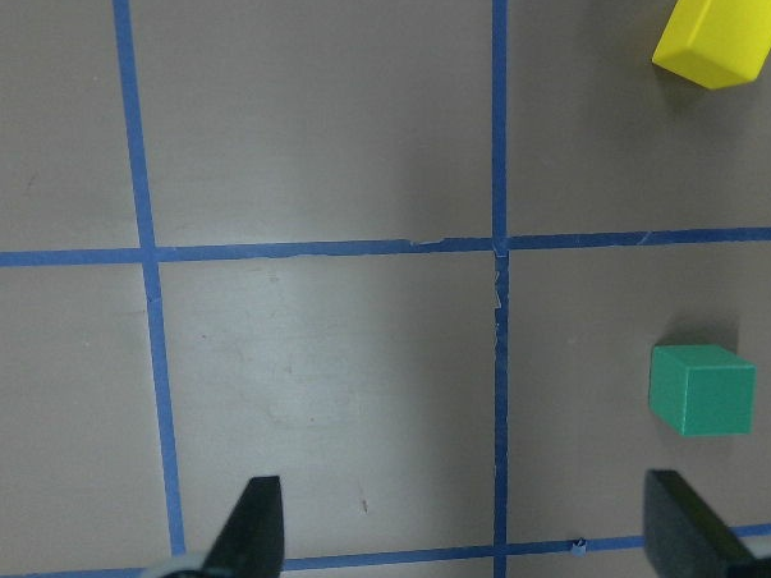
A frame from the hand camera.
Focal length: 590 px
Along where the gripper points, the separation between its tips and the green block located at (702,388) is 230 millimeters.
To aim the arm at the yellow block located at (720,26), jog it 169 millimeters right and 182 millimeters up.
The remaining forward travel before the fingers are even with the yellow block located at (720,26) is 215 millimeters.
Taken left-right from the claw, the green block located at (702,388) is located 178 millimeters right.
